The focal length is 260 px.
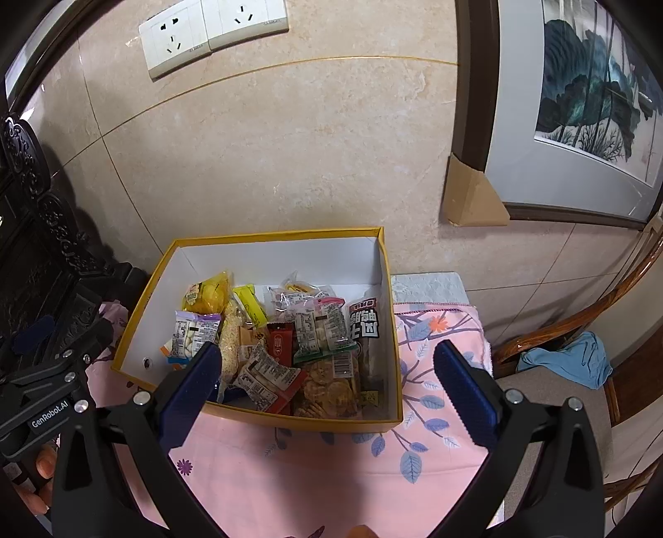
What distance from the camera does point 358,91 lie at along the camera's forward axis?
0.22m

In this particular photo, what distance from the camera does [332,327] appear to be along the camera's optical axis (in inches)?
11.04

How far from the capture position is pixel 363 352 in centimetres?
30.3

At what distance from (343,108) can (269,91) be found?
8.2 centimetres

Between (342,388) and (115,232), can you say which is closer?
(342,388)

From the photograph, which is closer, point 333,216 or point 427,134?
point 427,134

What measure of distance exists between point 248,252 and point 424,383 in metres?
0.31

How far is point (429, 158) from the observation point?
0.898 ft

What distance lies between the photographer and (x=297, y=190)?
0.32 meters

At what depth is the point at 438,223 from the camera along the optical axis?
0.35m

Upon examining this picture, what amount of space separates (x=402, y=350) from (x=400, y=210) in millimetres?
193

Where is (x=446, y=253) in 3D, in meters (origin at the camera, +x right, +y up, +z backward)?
(0.195, 0.028, -0.393)

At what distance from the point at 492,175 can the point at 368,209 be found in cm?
17.1

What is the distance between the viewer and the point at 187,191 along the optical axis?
31.1 centimetres

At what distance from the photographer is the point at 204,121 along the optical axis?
23.8 cm

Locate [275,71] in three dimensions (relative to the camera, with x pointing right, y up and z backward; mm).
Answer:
(-55, 207, -201)

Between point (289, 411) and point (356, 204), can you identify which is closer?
point (289, 411)

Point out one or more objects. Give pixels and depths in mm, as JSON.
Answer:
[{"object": "dark packet", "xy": [367, 331], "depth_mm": 313}, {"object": "red bar", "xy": [281, 343], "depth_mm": 277}]
